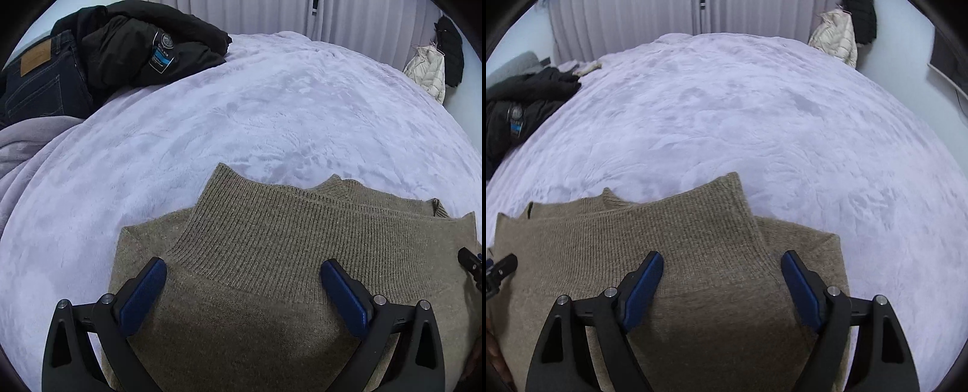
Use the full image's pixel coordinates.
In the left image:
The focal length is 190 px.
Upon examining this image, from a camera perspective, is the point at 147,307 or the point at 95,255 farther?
the point at 95,255

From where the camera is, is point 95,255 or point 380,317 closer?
point 380,317

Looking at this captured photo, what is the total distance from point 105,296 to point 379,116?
13.99 inches

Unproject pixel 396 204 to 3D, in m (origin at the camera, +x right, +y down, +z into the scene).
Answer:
(0.135, -0.001, 0.121)

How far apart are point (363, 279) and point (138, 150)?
0.754 ft

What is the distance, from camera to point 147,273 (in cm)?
8.2

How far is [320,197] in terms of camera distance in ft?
0.409

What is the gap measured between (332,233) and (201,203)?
0.296 ft

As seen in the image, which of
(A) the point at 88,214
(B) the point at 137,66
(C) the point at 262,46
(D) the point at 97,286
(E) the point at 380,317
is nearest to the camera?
(E) the point at 380,317

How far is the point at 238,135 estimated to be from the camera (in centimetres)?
17.2

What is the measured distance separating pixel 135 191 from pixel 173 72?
0.274 metres

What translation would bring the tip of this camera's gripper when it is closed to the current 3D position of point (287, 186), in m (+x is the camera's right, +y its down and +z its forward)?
(0.033, -0.049, 0.000)

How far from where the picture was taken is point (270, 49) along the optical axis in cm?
46.5

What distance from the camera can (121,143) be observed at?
0.181 meters

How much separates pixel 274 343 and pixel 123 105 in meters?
0.394

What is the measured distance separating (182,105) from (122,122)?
0.094 meters

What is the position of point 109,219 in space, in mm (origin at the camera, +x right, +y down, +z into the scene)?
(-108, 12, 123)

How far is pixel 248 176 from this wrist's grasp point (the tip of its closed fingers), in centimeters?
5.9

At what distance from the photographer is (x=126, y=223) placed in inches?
4.81

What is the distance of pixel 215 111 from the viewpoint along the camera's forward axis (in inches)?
7.90

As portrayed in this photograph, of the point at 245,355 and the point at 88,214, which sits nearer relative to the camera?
the point at 245,355

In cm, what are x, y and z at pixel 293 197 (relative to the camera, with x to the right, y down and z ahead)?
(3.6, -0.6, 12.6)

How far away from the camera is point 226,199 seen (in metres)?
0.126

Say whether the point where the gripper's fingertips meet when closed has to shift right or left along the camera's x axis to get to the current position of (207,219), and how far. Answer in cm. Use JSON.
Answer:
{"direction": "left", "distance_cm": 2.3}

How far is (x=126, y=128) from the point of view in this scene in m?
0.201

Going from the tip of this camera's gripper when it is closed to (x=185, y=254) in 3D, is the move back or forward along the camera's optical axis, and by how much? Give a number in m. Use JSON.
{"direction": "back", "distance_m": 0.024}

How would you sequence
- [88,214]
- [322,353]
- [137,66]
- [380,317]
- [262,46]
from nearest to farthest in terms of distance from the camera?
[380,317] < [322,353] < [88,214] < [137,66] < [262,46]
